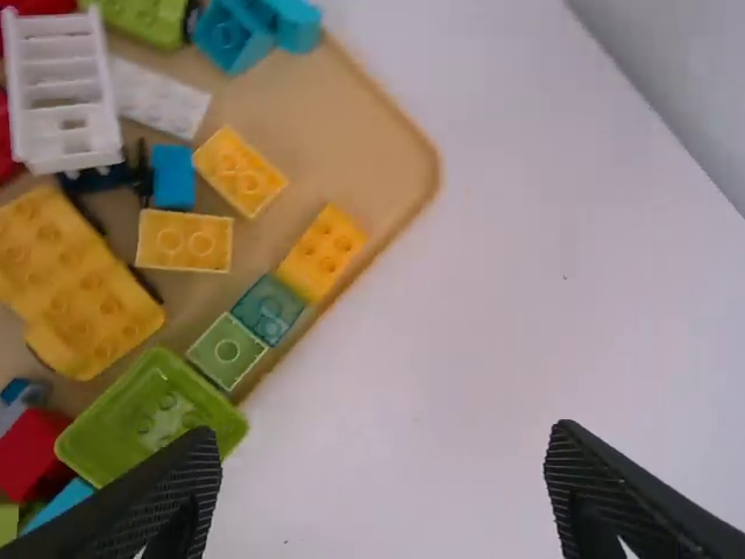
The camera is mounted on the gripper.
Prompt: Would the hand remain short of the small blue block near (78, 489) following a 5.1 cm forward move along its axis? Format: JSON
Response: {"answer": true}

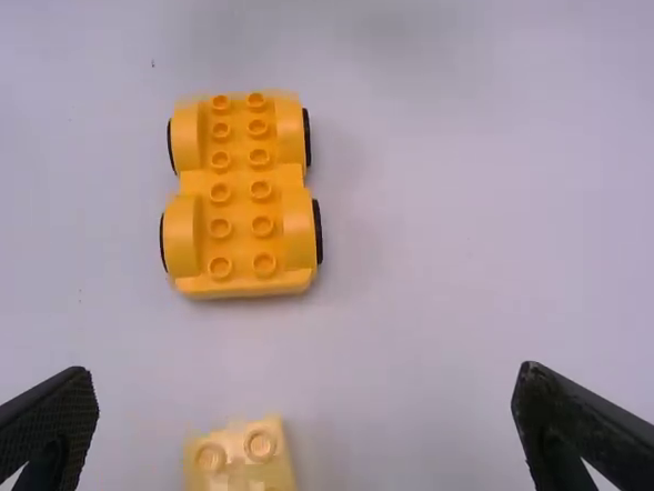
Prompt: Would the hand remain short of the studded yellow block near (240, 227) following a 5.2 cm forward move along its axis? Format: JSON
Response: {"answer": true}

